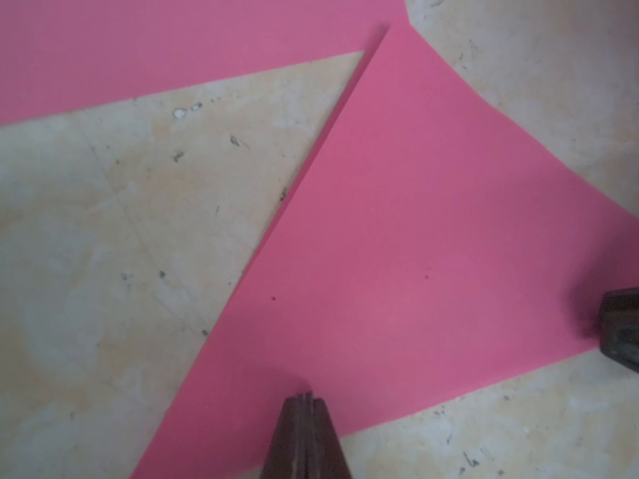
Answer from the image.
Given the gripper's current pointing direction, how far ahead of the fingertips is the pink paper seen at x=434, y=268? 2.4 cm
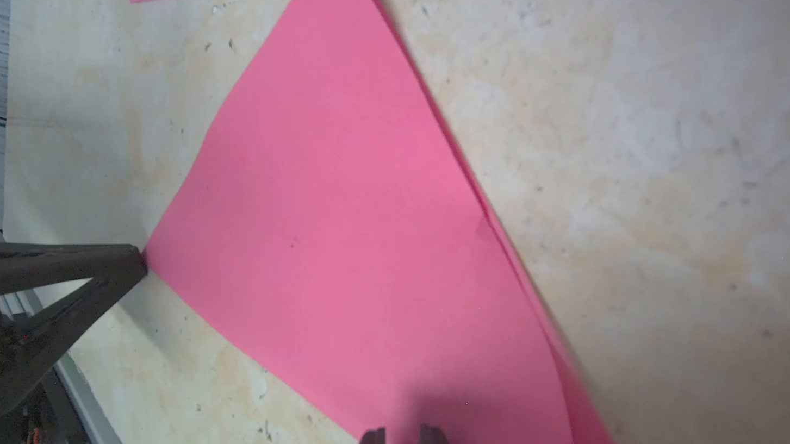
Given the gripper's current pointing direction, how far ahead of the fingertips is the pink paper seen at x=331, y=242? 3.6 cm
